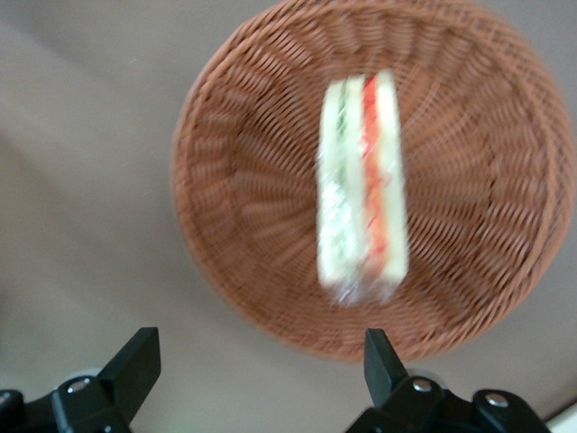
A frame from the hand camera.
The basket located at <244, 180> is at a depth of 12.7 in.
The 3D distance between the basket located at <244, 180> and the sandwich located at <362, 185> comes to 5.4 in.
The z-distance from the camera to the sandwich located at <362, 185> is 8.5 in.
In reality, the sandwich located at <362, 185> is 2.1 in wide.
